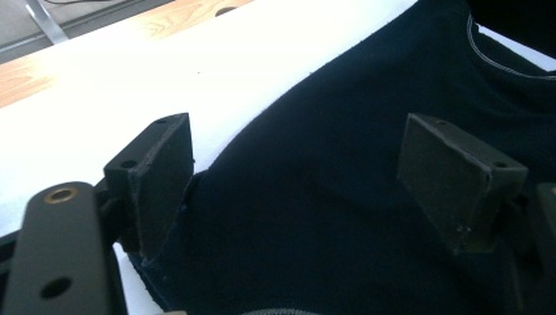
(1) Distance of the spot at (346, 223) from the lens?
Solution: 8.2 in.
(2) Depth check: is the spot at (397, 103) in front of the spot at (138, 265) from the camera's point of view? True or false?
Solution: False.
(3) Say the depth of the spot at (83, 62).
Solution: 13.2 in.
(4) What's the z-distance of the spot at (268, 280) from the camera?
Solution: 7.3 in.
